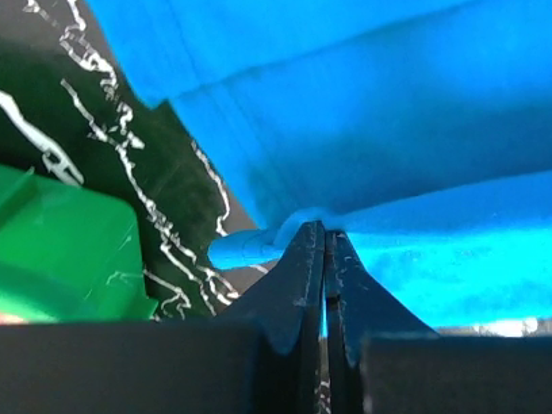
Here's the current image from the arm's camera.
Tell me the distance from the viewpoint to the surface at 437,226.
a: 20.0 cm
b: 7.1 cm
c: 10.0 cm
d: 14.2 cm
d
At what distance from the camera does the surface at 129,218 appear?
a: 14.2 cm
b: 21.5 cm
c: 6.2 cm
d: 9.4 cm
b
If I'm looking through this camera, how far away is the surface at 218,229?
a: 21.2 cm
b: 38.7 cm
a
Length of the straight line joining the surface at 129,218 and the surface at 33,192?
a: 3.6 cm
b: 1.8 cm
a
